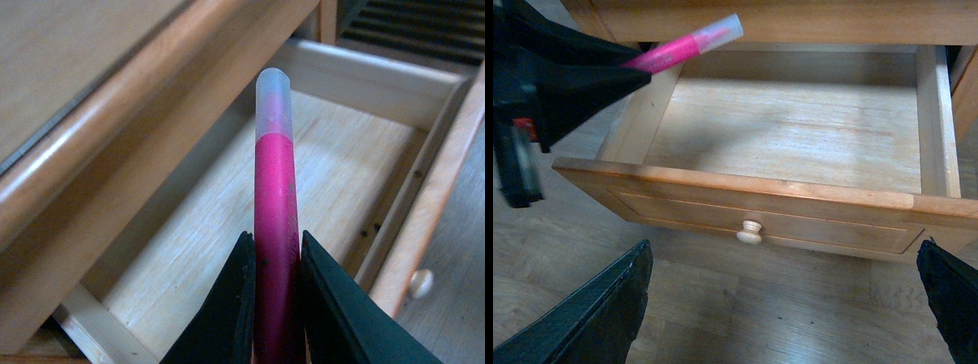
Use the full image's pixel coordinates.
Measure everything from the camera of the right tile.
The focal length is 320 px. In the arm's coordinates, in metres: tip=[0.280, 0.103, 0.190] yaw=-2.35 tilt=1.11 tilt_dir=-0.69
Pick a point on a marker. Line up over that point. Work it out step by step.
Marker: pixel (683, 45)
Spot straight below the gripper: (810, 359)
Error right in the picture ≈ -0.065 m
Error up in the picture ≈ 0.165 m
Picture right, in the arm's axes = (cos(yaw), sin(yaw)) = (cos(-2.35), sin(-2.35)) = (-0.703, -0.711)
Picture up, in the arm's axes = (-sin(yaw), cos(yaw)) = (0.711, -0.703)
Move = error right * picture right + error up * picture up = -0.065 * (-0.703, -0.711) + 0.165 * (0.711, -0.703) = (0.163, -0.070) m
Goal = tip + move = (0.280, 0.103) + (0.163, -0.070) = (0.443, 0.033) m
Distance to move = sqrt(0.163^2 + (-0.070)^2) = 0.177 m
Already lined up (within 0.02 m)? 0.177 >= 0.02, so no
